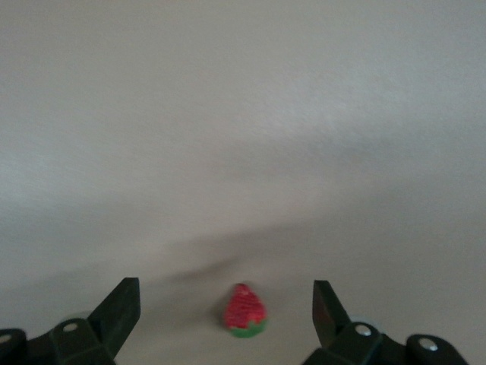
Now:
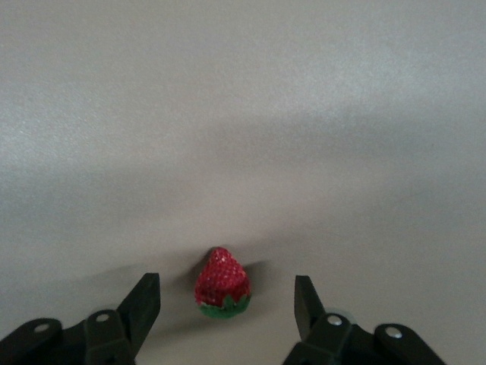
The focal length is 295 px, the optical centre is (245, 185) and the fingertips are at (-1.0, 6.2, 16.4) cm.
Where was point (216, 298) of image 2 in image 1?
[241, 323]
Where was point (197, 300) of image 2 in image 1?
[226, 325]
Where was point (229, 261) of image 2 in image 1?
[250, 294]
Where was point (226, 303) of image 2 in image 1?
[250, 325]
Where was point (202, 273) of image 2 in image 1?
[229, 304]
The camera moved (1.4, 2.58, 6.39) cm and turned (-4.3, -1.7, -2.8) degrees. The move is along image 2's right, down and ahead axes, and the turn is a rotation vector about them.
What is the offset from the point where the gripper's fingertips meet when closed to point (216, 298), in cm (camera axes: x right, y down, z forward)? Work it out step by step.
In image 1: (241, 323)
Lens distortion: small
Without the rotation = (241, 323) rotated by (4.3, 1.7, 2.8) degrees = (244, 297)
Disparity in x = 244 - 216 = 28 px
Pixels from centre = 244 - 245 = -1 px
Depth = (focal length × move right - pixels from centre × move ahead) / disparity = (295 × 1.4 - (-1) × 6.39) / 28 = (413 - (-6.39)) / 28 = 419.39 / 28 = 15.0 cm
Right of the camera = (x - centre x) × depth / focal length = (216 - 245) × 15.0 / 295 = -1.5 cm
Down from the camera = (y - centre y) × depth / focal length = (298 - 185) × 15.0 / 295 = 5.7 cm
From the fingertips = (right, down, depth) - fingertips = (-1.5, 5.7, 15.0) - (-1.0, 6.2, 16.4) = (-0.5, -0.5, -1.4) cm
Would the fingertips close on that exact spot? yes
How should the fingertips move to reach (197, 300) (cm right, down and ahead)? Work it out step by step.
In image 1: (226, 325)
Lens distortion: small
Without the rotation = (226, 325) rotated by (4.3, 1.7, 2.8) degrees = (229, 298)
Disparity in x = 229 - 197 = 32 px
Pixels from centre = 229 - 245 = -16 px
Depth = (focal length × move right - pixels from centre × move ahead) / disparity = (295 × 1.4 - (-16) × 6.39) / 32 = (413 - (-102.24)) / 32 = 515.24 / 32 = 16.1 cm
Right of the camera = (x - centre x) × depth / focal length = (197 - 245) × 16.1 / 295 = -2.6 cm
Down from the camera = (y - centre y) × depth / focal length = (300 - 185) × 16.1 / 295 = 6.3 cm
From the fingertips = (right, down, depth) - fingertips = (-2.6, 6.3, 16.1) - (-1.0, 6.2, 16.4) = (-1.6, 0.1, -0.3) cm
Would the fingertips close on that exact spot? yes
